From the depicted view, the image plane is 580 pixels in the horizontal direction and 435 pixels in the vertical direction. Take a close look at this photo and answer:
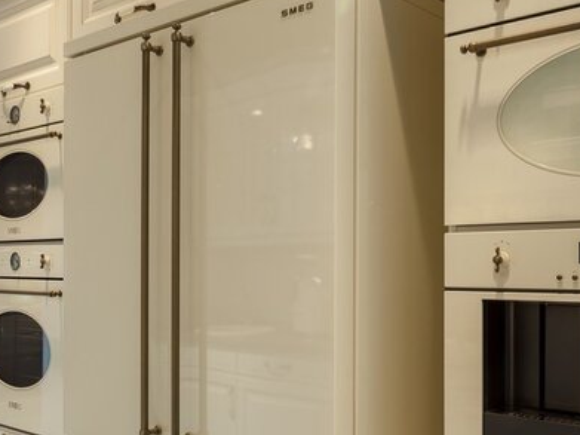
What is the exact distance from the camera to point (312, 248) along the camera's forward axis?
157 cm

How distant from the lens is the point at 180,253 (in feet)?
5.94

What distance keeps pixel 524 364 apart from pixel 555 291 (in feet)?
0.66

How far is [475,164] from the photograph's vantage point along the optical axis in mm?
1561

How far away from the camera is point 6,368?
2.65 meters

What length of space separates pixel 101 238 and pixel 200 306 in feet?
1.38

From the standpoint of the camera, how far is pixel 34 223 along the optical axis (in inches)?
101

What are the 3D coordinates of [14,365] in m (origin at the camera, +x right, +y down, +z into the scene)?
(-0.98, 0.53, 2.62)

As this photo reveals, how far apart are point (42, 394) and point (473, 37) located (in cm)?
176

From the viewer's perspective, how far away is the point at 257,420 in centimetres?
164

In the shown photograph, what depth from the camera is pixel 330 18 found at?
62.6 inches

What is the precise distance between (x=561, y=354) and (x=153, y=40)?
1.19 m

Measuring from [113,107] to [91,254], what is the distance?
0.40 meters

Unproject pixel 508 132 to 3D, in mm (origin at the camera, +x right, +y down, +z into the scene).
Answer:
(419, -159, 1536)

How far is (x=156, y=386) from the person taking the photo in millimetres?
1842

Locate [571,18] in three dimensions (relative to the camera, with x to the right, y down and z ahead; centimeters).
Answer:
(51, -36, 147)

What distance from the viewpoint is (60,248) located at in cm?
247

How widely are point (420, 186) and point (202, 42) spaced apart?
61cm
